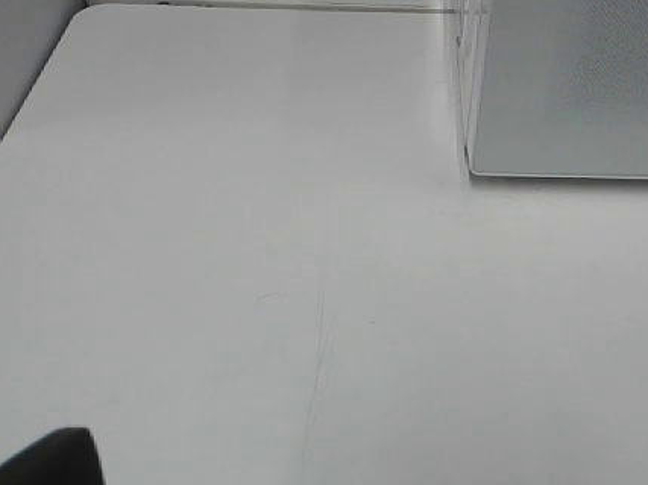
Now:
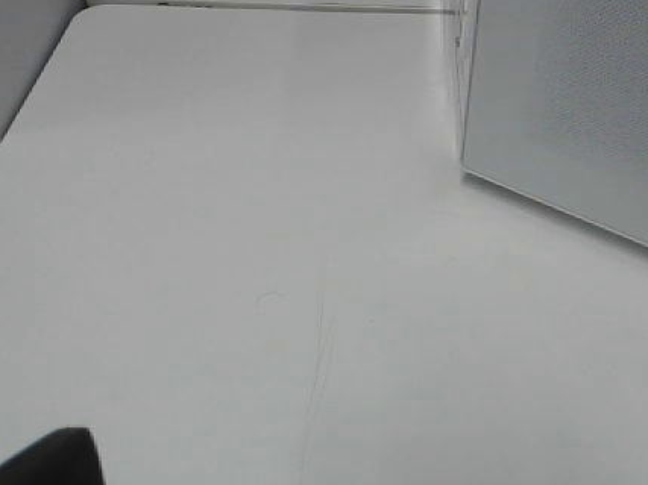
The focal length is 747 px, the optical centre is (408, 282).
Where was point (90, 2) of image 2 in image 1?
[90, 1]
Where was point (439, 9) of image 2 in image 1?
[439, 9]
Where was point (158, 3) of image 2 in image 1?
[158, 3]
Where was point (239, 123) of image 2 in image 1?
[239, 123]
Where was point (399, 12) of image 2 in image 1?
[400, 12]
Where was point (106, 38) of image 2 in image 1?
[106, 38]
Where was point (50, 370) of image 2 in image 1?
[50, 370]
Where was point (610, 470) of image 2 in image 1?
[612, 471]
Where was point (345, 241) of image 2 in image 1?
[346, 241]
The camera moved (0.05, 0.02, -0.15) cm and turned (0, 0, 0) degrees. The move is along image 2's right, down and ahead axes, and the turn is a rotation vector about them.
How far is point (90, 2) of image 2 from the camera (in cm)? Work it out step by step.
Match in image 1: (90, 1)
Lens distortion: small
Without the rotation = (90, 1) rotated by (0, 0, 0) degrees = (90, 1)
Shift in y = 1 - 2 = -1 px, too small to triangulate
Depth by eye: about 71.2 cm
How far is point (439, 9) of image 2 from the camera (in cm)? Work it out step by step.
Match in image 1: (439, 9)
Lens distortion: small
Without the rotation = (439, 9) rotated by (0, 0, 0) degrees = (439, 9)
Shift in x = 439 - 439 = 0 px, too small to triangulate
Depth by eye: about 70.9 cm
